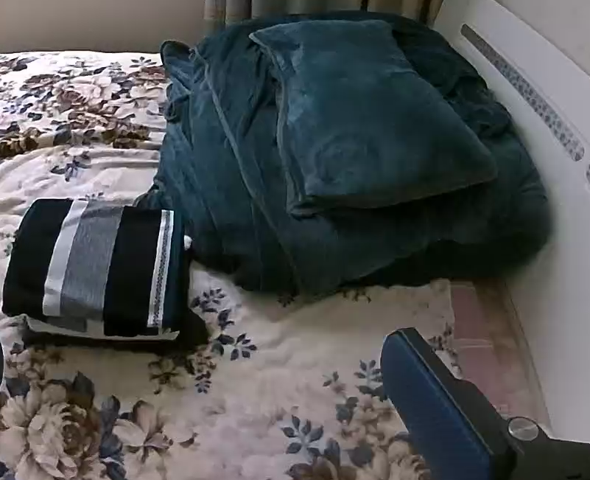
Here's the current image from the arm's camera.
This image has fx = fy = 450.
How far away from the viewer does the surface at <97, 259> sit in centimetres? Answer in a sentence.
Relative to the camera, the surface at <97, 259> sits at a depth of 69.9 cm.
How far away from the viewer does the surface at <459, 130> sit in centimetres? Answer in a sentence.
Relative to the camera, the surface at <459, 130> sits at a depth of 77.2 cm.
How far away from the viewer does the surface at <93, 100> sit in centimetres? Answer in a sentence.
Relative to the camera, the surface at <93, 100> sits at a depth of 109.1 cm.
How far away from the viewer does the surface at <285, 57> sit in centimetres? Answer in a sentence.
Relative to the camera, the surface at <285, 57> sits at a depth of 100.2 cm.
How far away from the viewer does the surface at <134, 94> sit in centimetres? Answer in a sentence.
Relative to the camera, the surface at <134, 94> sits at a depth of 114.0 cm.
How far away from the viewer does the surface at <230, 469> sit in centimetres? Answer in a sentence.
Relative to the camera, the surface at <230, 469> sits at a depth of 60.5 cm.
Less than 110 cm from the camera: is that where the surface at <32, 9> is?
No.
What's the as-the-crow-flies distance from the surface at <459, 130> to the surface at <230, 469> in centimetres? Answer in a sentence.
The 3D distance between the surface at <459, 130> and the surface at <230, 469> comes to 67.4 cm.
